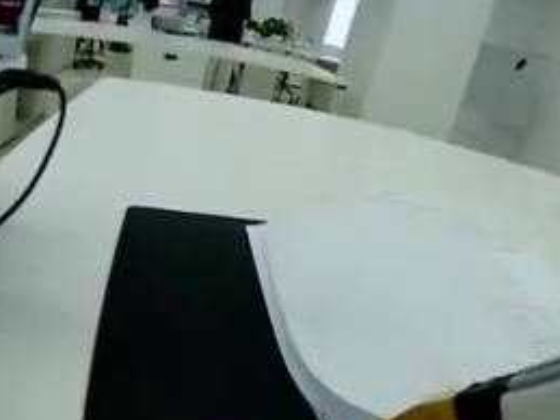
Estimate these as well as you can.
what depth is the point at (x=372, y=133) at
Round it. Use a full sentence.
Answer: The camera sees the point at (x=372, y=133) at a depth of 107 centimeters.
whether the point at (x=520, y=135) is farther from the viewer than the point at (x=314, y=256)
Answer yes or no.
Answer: yes
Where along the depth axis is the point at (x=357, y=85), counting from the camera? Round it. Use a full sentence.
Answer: The camera depth at the point at (x=357, y=85) is 295 centimeters.
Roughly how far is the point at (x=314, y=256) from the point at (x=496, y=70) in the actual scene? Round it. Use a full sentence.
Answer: The 3D distance between the point at (x=314, y=256) and the point at (x=496, y=70) comes to 354 centimeters.
